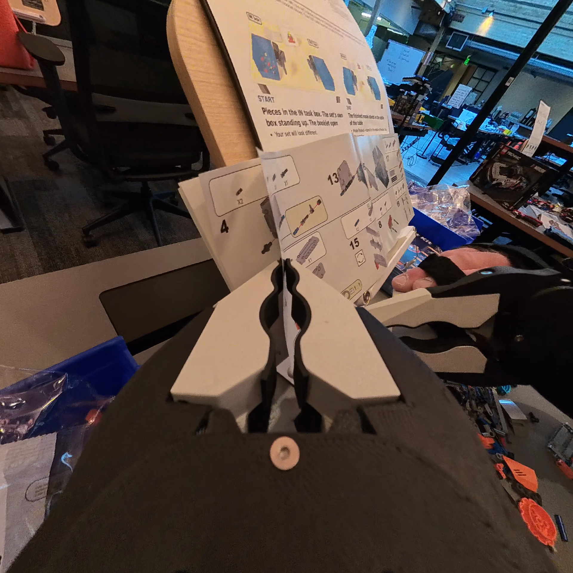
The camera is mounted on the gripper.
Depth reading at the spot at column 2, row 151?
a: 1.601 m b: 2.440 m
a
Any idea how far the spot at column 289, row 116 is from the spot at column 140, row 337?
a: 0.124 m b: 0.473 m c: 0.303 m d: 0.194 m
c
Report the point-to-point distance between the spot at column 2, row 151 and the spot at column 341, row 127.
a: 2.497 m b: 0.813 m c: 1.425 m d: 4.376 m
a
